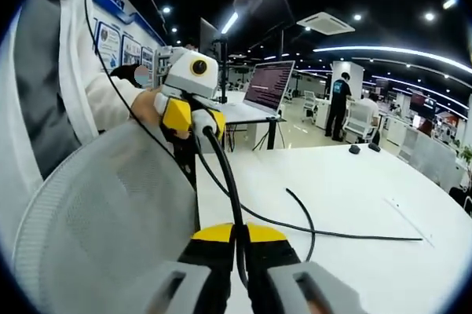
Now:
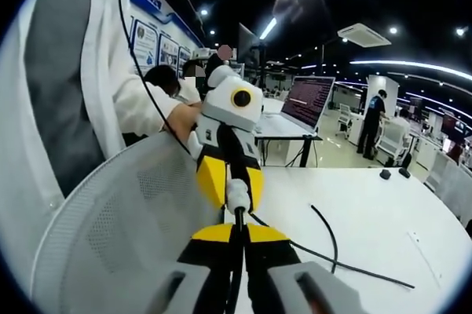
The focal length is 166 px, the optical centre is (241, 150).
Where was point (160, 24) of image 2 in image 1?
[123, 25]
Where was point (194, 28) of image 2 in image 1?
[156, 27]
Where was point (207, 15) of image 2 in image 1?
[169, 13]
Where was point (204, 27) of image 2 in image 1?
[166, 25]
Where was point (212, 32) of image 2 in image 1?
[174, 30]
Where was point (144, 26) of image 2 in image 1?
[107, 28]
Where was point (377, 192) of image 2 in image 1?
[348, 166]
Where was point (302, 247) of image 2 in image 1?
[277, 222]
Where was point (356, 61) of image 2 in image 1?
[319, 49]
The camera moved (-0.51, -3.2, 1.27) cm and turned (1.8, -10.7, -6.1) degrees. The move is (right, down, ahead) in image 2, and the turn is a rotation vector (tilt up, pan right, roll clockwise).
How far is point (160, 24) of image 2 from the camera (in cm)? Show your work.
In image 1: (123, 25)
Lens distortion: too large to triangulate
Estimated depth ~ 180.1 cm
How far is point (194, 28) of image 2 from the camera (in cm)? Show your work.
In image 1: (156, 27)
Lens distortion: too large to triangulate
Estimated depth ~ 302.8 cm
